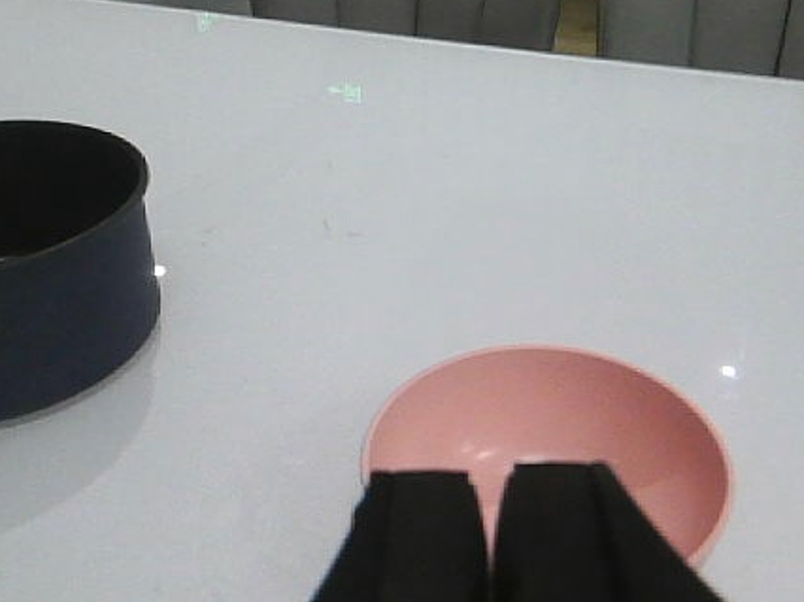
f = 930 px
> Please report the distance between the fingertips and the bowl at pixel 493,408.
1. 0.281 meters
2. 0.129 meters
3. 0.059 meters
1
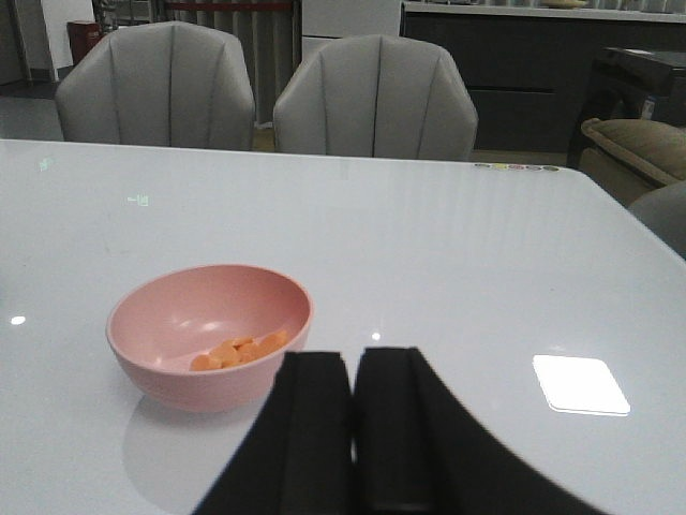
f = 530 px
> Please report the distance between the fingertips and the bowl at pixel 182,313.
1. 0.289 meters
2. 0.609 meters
1
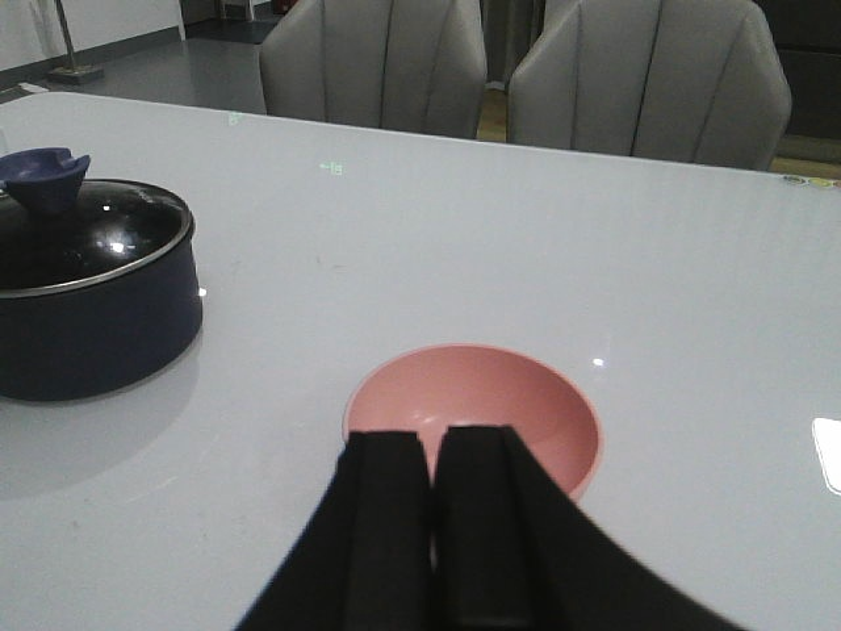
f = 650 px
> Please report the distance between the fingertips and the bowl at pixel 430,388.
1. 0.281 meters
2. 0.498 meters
1
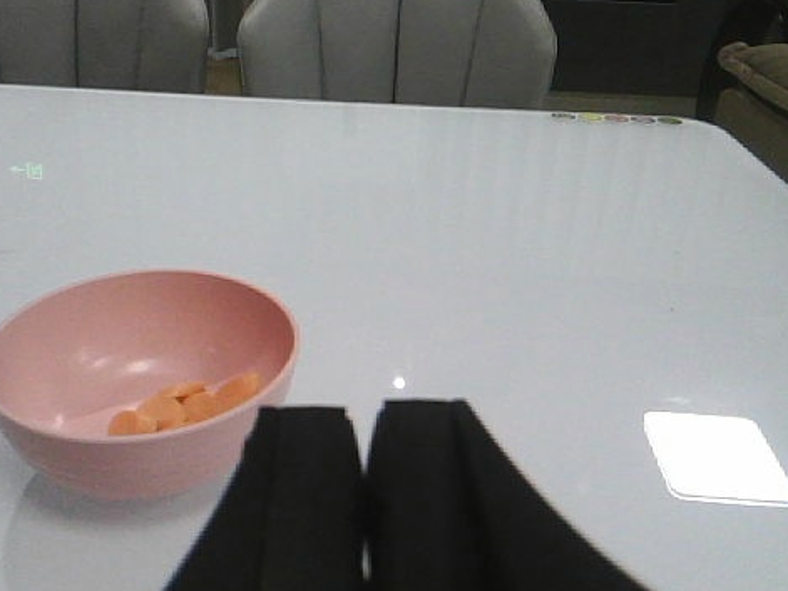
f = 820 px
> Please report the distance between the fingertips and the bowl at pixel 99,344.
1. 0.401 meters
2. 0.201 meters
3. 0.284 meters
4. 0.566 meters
3
